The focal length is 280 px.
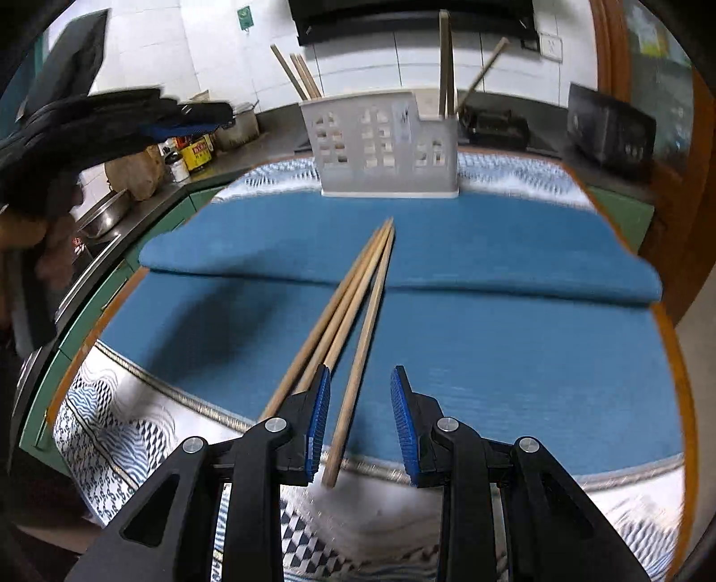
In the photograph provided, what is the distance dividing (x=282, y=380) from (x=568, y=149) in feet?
3.145

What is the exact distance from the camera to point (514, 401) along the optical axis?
152 mm

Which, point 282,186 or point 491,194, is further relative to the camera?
point 282,186

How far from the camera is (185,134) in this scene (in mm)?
144

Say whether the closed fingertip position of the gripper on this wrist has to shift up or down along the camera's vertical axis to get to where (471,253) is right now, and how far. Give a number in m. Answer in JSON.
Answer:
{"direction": "up", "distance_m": 0.084}

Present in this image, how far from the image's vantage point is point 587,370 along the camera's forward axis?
0.149 m

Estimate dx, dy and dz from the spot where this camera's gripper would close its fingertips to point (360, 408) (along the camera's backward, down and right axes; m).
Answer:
(-0.042, 0.031, 0.001)

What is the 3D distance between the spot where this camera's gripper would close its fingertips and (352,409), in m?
0.051

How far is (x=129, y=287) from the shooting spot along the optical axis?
1.118 ft

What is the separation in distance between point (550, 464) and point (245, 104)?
4.397 ft

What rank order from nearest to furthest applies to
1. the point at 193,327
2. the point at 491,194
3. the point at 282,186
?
the point at 193,327, the point at 491,194, the point at 282,186

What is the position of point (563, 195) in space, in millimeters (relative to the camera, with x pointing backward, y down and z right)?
(-299, -162, 306)

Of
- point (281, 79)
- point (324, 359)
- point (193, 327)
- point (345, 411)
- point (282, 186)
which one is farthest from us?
point (281, 79)

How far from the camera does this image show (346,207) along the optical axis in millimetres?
339

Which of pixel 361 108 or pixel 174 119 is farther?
pixel 361 108

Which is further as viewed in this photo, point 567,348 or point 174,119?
point 567,348

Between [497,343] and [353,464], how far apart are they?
13.1 cm

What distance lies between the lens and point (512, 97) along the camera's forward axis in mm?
700

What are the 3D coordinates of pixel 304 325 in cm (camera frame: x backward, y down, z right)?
(-22.7, 1.7, -4.3)

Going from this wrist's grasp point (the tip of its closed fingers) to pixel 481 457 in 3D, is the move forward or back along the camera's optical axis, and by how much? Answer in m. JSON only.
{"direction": "back", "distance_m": 0.066}

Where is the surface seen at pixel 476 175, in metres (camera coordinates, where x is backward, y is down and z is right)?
(-0.359, -0.197, 0.183)

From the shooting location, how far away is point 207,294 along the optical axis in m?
0.279

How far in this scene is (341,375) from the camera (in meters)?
0.190

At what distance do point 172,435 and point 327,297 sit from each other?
0.183 metres

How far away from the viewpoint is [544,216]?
270mm

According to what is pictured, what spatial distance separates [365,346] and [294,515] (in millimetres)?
126

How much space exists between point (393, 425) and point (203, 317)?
8.43 inches
